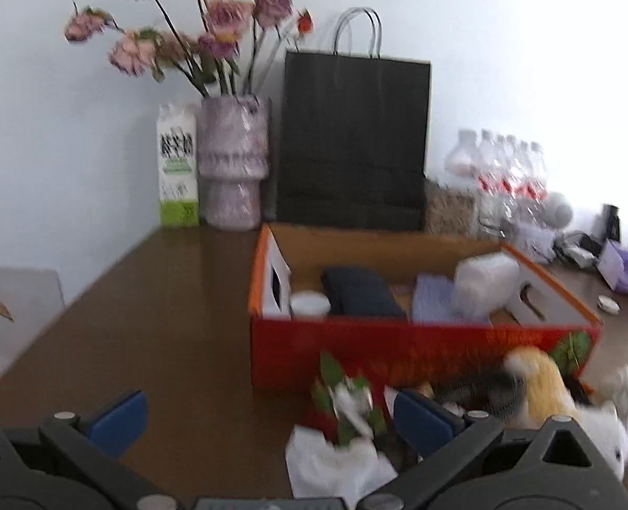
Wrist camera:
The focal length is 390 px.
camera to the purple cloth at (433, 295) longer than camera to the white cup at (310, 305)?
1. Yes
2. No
1
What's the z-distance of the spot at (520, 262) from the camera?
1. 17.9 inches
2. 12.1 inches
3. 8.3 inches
1
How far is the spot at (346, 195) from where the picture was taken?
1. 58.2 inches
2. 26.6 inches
2
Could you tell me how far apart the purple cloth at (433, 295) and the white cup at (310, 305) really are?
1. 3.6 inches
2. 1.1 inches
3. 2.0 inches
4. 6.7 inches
4
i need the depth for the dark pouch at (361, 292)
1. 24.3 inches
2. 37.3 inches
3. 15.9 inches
3
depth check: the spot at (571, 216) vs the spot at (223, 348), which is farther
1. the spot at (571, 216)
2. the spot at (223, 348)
1
